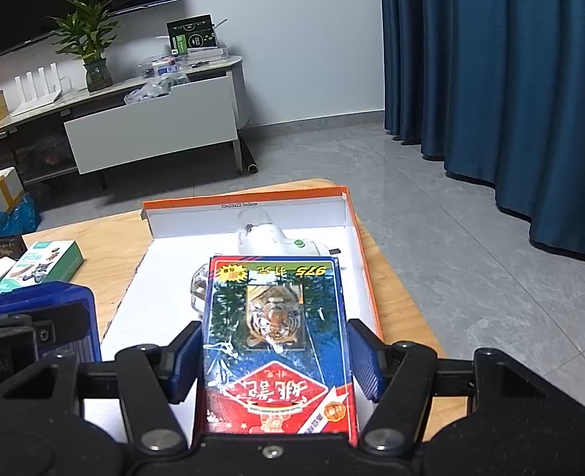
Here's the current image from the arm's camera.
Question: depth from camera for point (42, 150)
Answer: 130 centimeters

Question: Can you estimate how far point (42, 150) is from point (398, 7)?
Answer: 161 centimeters

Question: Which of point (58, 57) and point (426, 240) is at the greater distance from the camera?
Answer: point (58, 57)

